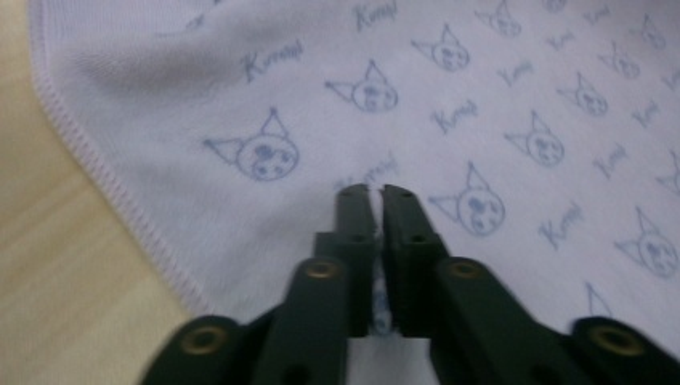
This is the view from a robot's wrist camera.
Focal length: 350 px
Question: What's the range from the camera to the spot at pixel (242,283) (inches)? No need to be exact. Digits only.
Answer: 3

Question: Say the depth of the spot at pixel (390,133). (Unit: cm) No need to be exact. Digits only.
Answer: 15

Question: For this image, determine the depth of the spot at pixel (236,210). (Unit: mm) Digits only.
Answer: 95

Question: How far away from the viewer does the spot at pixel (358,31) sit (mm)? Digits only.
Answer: 170

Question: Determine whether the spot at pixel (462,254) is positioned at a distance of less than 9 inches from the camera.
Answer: Yes.

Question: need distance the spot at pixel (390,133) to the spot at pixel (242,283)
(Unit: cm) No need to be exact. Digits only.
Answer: 9

